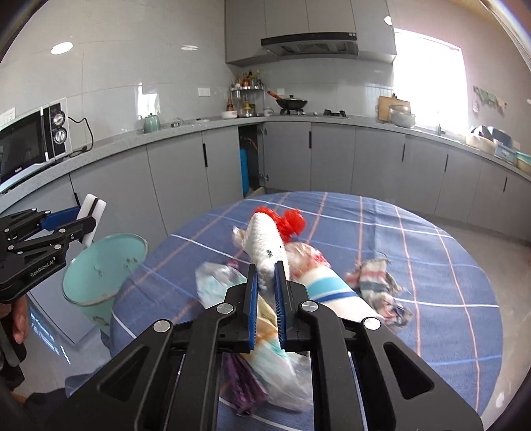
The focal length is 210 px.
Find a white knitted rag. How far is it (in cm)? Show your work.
Position in the image: (262, 244)
Edges: (249, 258), (283, 244)
Span in pixels = √((283 − 249)² + (258 − 244)²) = 37 px
Physical span ≈ 2.5 cm
Distance from the camera = focal length × physical span ÷ span in pixels = 210 × 2.5 ÷ 37 = 14.2 cm
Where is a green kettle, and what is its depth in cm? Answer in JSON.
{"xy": [152, 123], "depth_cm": 123.2}
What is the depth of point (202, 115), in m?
1.810
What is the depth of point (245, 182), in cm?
190.0
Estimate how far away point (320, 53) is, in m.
1.641
